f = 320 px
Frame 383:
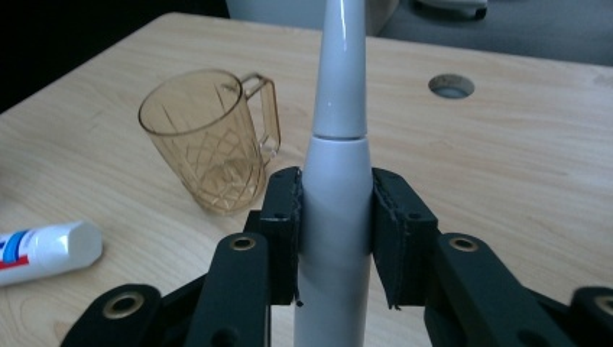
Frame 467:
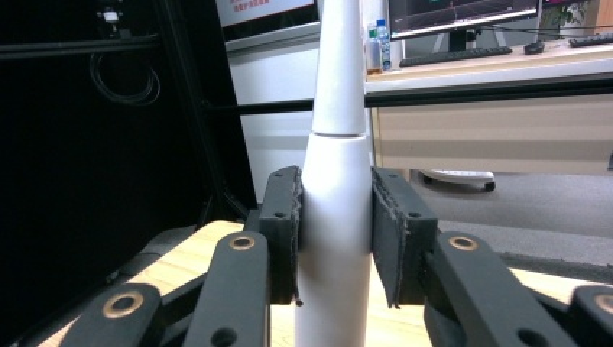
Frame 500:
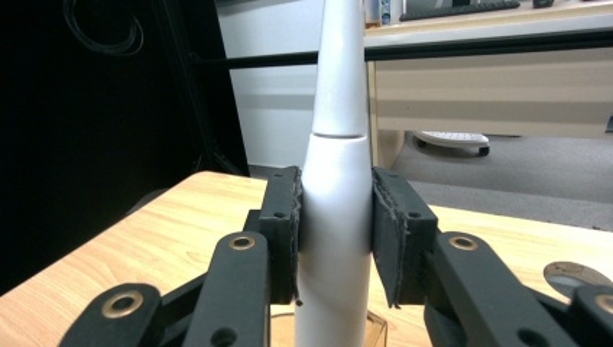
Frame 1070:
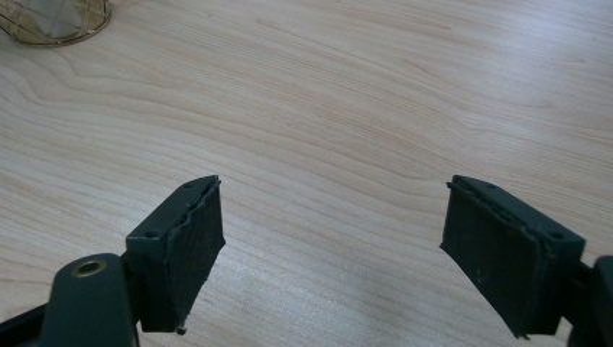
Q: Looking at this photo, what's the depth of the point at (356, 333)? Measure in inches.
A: 4.8 inches.
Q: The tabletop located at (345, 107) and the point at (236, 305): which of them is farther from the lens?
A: The tabletop located at (345, 107), it's more distant.
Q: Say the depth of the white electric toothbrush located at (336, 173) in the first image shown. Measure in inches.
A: 3.4 inches.
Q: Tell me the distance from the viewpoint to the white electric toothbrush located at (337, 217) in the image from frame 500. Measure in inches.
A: Estimated at 3.6 inches.
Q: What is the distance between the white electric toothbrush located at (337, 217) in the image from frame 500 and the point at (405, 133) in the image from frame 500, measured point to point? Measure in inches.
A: Just about 77.6 inches.
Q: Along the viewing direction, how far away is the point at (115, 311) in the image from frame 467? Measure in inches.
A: I'd say 2.2 inches.
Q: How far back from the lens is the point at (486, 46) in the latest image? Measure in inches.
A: The camera is 9.2 inches from the point at (486, 46) in the latest image.
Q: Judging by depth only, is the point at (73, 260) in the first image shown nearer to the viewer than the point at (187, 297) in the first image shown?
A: no
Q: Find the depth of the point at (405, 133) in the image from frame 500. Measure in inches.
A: Its depth is about 76.7 inches.
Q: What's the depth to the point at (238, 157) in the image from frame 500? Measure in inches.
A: Roughly 64.8 inches.
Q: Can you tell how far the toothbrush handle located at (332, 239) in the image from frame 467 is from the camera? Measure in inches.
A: Roughly 3.6 inches.
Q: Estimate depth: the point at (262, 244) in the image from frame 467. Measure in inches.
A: Around 2.8 inches.
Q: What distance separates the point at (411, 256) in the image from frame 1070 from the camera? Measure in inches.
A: Around 5.5 inches.
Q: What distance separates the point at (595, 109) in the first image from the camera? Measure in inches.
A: Around 12.1 inches.
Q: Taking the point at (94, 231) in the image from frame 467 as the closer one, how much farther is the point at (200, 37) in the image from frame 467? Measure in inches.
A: Around 7.8 inches deeper.
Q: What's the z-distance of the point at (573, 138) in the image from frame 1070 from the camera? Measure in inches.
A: I'd say 7.3 inches.
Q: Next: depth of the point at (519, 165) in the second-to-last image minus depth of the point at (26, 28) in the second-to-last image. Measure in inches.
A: by 21.8 inches
